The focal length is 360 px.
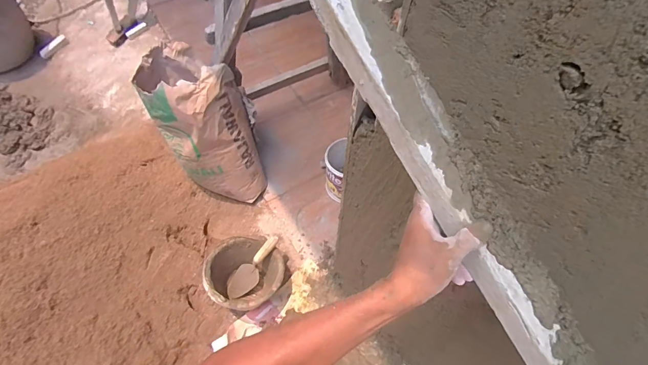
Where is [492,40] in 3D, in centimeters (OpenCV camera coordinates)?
(17.1, -14.4, 36.7)

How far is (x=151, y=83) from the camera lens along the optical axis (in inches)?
45.96

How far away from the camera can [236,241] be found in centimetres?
121.2

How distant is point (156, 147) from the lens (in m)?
1.502

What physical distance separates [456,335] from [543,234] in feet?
2.442

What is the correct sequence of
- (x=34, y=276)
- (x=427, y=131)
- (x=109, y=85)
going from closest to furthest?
(x=427, y=131) → (x=34, y=276) → (x=109, y=85)

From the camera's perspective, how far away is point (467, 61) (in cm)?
39.9

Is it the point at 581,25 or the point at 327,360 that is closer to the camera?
the point at 581,25

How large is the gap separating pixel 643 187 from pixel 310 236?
106.8cm

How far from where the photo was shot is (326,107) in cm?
159.7

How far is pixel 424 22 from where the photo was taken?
0.423 m

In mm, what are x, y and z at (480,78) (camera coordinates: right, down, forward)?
(173, -115, 400)

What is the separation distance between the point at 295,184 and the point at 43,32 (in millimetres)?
1690

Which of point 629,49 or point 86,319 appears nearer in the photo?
point 629,49

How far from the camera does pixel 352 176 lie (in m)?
0.761

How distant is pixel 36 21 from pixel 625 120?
8.834 ft

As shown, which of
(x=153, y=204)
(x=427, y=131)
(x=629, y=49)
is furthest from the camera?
(x=153, y=204)

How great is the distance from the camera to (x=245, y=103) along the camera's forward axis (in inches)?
47.29

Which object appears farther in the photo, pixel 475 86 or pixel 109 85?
pixel 109 85

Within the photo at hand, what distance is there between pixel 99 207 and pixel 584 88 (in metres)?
1.248

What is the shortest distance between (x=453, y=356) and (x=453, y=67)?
0.920 meters

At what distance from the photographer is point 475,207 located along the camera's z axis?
0.377 meters

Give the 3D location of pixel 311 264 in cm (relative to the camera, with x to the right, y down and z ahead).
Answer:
(-4.1, 28.3, 124.6)
